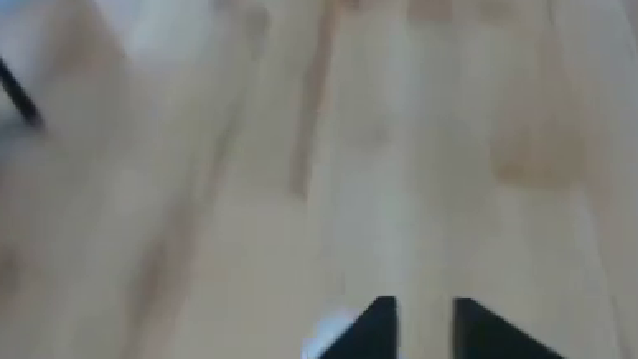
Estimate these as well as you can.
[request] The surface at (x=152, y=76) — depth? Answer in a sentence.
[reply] The depth of the surface at (x=152, y=76) is 326 mm.
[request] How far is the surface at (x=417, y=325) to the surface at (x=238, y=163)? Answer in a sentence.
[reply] A string stretched from the surface at (x=417, y=325) to the surface at (x=238, y=163) would measure 123 mm.
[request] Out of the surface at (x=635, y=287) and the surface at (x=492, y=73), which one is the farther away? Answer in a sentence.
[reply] When the surface at (x=635, y=287) and the surface at (x=492, y=73) are compared by camera distance, the farther is the surface at (x=492, y=73).
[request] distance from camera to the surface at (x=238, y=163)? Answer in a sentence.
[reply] Seen from the camera, the surface at (x=238, y=163) lies at a depth of 272 mm.
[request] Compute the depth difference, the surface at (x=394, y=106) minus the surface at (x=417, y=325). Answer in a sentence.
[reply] Measured from the camera, the surface at (x=394, y=106) sits behind the surface at (x=417, y=325) by 83 mm.
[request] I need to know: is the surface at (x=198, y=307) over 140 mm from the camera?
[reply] Yep.
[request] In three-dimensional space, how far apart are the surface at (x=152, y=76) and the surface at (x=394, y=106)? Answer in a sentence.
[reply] The vector from the surface at (x=152, y=76) to the surface at (x=394, y=106) has a length of 143 mm.
